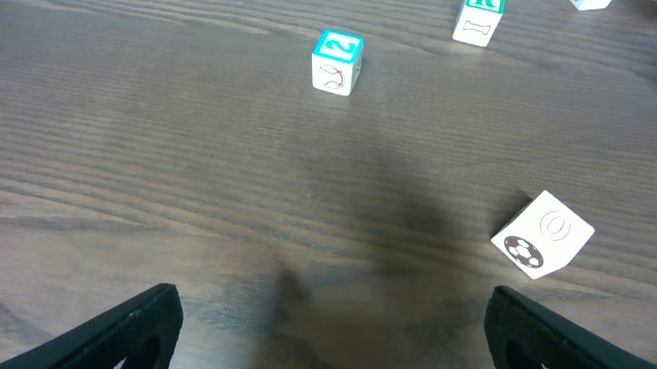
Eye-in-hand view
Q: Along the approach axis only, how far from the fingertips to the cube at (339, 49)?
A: 17.1 centimeters along the approach axis.
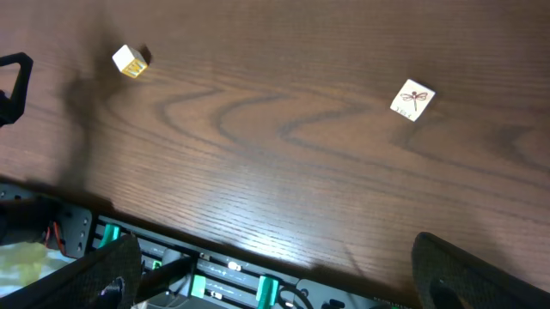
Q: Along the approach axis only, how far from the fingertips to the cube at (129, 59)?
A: 34.7 centimeters along the approach axis.
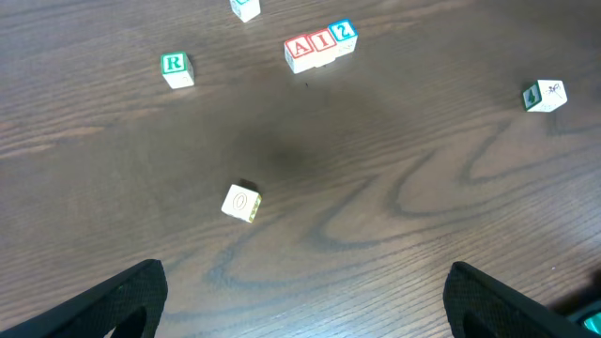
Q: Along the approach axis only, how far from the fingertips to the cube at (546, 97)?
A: 29.4 centimeters along the approach axis.
